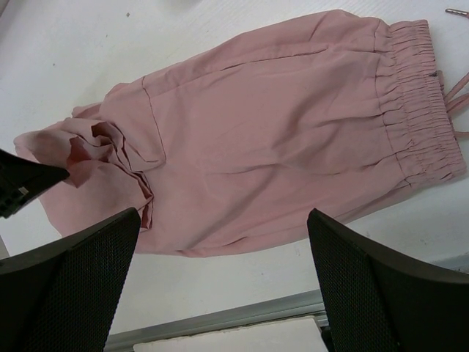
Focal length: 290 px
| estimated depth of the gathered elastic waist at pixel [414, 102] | 0.256 m |
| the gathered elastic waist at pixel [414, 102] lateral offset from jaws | Right 0.168 m |
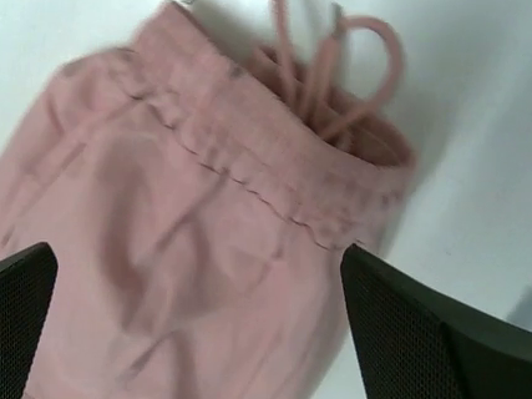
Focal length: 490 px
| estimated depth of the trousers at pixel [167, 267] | 0.281 m |
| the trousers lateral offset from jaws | Left 0.023 m |
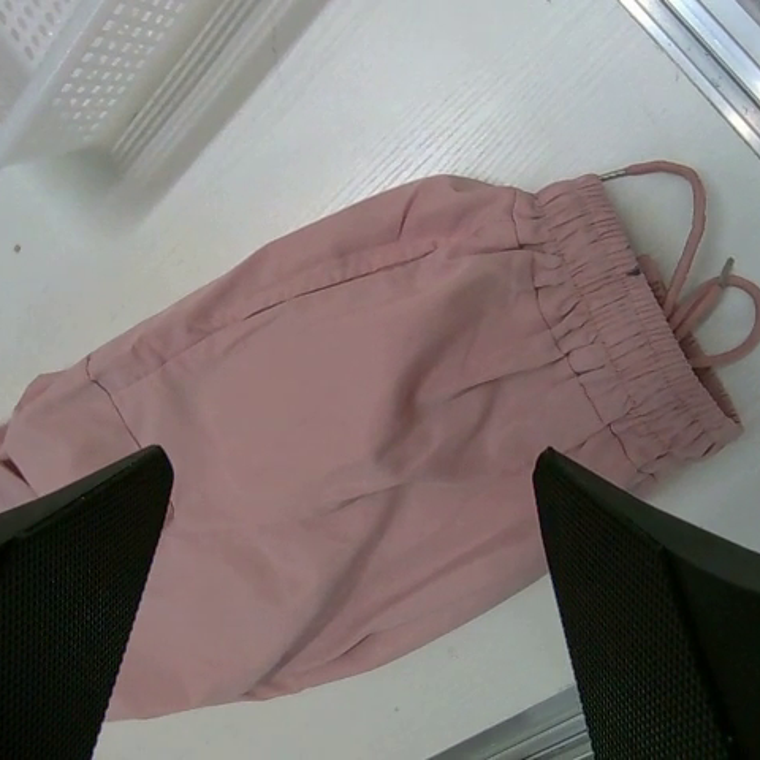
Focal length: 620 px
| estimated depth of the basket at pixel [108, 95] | 0.376 m |
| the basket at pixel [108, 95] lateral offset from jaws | Left 0.159 m |
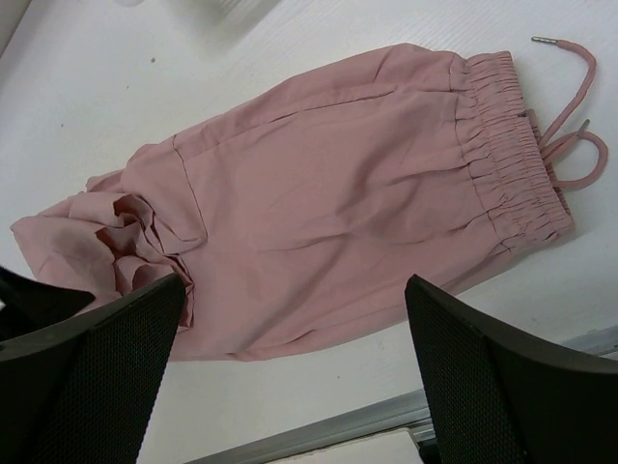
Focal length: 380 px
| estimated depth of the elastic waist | 0.275 m |
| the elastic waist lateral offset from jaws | Right 0.154 m |
